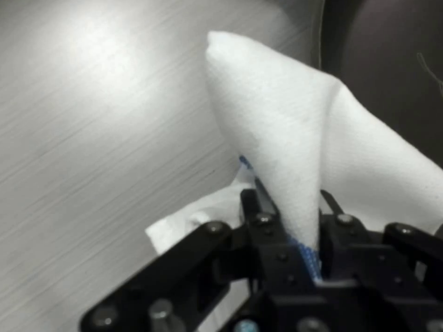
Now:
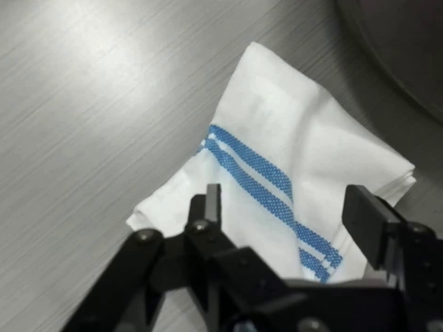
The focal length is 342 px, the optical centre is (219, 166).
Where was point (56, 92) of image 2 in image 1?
[6, 173]
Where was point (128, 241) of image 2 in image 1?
on the gripper
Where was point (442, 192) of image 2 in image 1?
hidden
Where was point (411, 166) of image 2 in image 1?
hidden
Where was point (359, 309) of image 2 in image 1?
on the gripper
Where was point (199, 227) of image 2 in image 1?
on the gripper
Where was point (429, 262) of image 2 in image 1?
on the gripper
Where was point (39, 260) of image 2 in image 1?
out of view
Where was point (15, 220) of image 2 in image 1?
out of view
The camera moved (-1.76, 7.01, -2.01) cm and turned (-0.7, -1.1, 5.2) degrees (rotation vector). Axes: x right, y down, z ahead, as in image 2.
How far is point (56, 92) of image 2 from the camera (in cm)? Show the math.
Match in image 1: (6, 173)
Lens distortion: small
With the camera's turn undone = (6, 173) rotated by (0.7, 1.1, -5.2) degrees = (16, 188)
Parallax in y = 188 - 92 = 96 px
Pixels from centre = 188 - 166 = 22 px
Depth = (focal length · move down - pixels from centre · move ahead) / parallax = (342 · 7.01 - 22 · (-2.01)) / 96 = (2397.42 - (-44.22)) / 96 = 2441.64 / 96 = 25.4 cm
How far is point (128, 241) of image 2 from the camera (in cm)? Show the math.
Match in image 1: it moves with the camera, so can't triangulate
Estimated depth ≈ 11.3 cm
